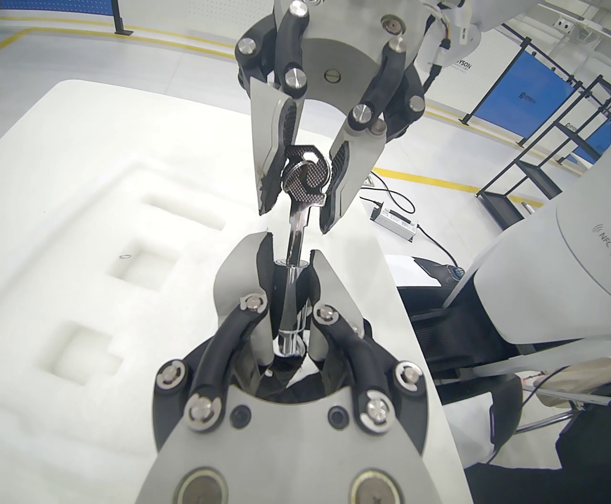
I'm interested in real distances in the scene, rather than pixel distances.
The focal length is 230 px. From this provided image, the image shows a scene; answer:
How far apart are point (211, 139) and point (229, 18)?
2.698 m

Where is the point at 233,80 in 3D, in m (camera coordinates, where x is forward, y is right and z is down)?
(1.981, -0.524, -1.577)

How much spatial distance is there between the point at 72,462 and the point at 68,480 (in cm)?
1.1

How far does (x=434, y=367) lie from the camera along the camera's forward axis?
2.029 ft

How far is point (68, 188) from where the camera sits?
275 mm

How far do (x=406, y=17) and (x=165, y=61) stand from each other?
264.6 centimetres

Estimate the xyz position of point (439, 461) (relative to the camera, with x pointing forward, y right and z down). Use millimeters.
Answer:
(226, 158, 220)

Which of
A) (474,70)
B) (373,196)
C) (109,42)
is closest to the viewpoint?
(373,196)

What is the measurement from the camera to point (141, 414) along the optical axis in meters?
0.155

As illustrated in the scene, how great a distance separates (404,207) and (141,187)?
1.710 m

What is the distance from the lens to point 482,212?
6.313 feet

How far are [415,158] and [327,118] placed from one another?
91.7 centimetres

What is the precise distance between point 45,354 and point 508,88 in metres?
4.657

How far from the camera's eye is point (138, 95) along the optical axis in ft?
1.418

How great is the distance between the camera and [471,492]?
41.3 centimetres

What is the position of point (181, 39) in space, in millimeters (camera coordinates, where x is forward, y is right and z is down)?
(2122, -1108, -2162)

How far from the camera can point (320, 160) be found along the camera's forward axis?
9.5 cm

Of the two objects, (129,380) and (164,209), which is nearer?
(129,380)

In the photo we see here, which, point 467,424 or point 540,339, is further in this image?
point 467,424

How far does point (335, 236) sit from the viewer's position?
38.2 cm

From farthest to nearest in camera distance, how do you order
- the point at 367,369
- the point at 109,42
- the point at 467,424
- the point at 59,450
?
the point at 109,42
the point at 467,424
the point at 59,450
the point at 367,369

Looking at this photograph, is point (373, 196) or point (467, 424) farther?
point (373, 196)

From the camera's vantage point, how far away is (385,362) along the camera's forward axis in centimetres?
7.6
